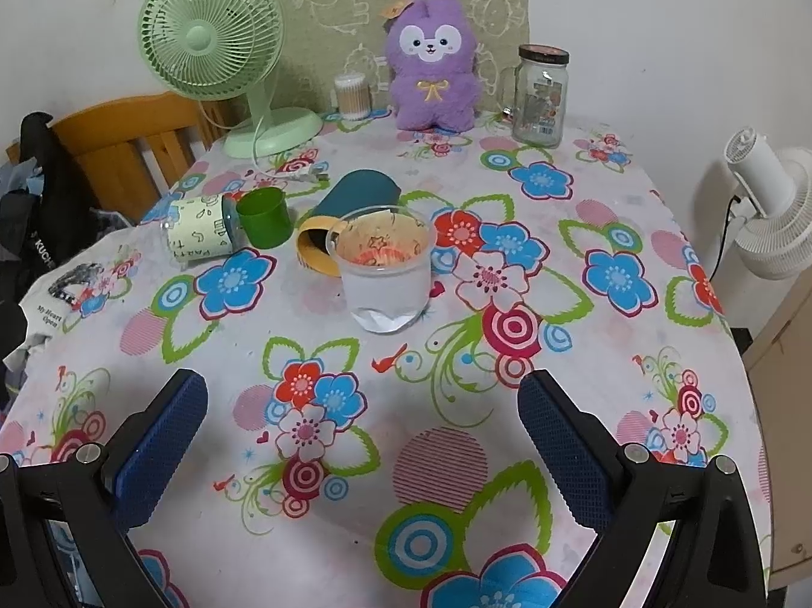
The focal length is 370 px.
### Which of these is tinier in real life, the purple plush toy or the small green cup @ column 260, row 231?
the small green cup

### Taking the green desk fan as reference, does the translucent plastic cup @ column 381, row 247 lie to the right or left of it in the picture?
right

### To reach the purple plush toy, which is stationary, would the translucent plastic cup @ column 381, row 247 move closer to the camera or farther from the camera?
farther

